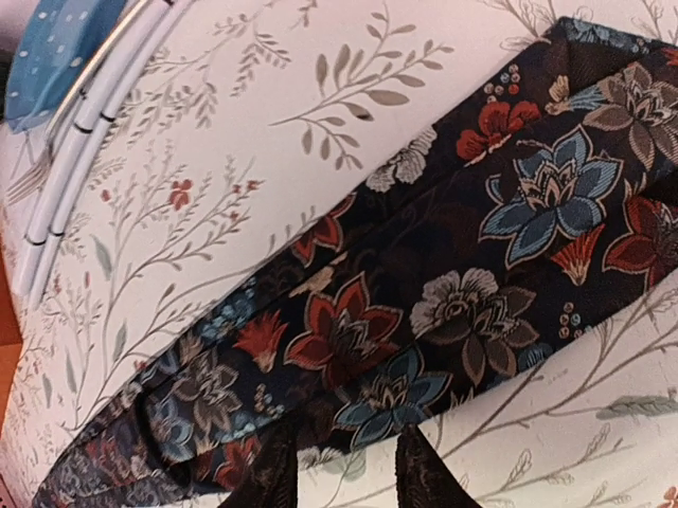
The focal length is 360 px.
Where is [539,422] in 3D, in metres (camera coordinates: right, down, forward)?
(0.060, 0.052, 0.089)

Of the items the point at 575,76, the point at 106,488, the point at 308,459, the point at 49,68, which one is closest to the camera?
the point at 575,76

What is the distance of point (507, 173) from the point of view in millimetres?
89

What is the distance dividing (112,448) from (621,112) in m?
0.257

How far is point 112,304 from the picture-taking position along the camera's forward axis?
0.161 metres

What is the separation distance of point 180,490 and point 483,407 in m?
0.135

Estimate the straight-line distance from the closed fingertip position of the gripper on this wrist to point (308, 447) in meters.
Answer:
0.025

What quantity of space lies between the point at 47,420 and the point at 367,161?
320 mm

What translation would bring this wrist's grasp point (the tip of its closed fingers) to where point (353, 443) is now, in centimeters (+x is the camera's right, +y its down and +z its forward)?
(0.3, 1.0, 1.3)

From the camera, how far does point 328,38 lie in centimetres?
11.8

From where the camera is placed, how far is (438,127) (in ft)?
0.335

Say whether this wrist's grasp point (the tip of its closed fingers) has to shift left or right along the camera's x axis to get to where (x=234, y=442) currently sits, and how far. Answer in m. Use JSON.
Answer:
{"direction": "left", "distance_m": 0.041}

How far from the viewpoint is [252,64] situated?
131 millimetres

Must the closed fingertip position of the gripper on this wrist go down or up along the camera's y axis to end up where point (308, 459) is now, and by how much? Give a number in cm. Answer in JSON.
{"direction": "down", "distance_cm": 2.1}

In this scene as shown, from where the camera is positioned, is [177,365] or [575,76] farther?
[177,365]

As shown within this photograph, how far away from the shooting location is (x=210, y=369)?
0.121 meters

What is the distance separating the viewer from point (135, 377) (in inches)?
5.78

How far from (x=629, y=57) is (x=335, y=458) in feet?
0.545

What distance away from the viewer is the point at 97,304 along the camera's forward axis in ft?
0.549

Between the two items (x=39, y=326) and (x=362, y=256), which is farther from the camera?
(x=39, y=326)

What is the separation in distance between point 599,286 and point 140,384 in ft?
0.593

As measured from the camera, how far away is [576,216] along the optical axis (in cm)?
8.2

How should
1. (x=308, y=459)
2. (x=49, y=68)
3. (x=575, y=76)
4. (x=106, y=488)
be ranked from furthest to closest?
(x=49, y=68) > (x=106, y=488) > (x=308, y=459) > (x=575, y=76)

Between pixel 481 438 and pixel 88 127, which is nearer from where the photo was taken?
pixel 481 438

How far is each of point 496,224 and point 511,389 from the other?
0.161 ft

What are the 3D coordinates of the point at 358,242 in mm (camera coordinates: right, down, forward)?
(5, -3, 107)

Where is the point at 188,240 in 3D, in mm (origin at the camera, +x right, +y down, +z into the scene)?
(-63, -4, 140)
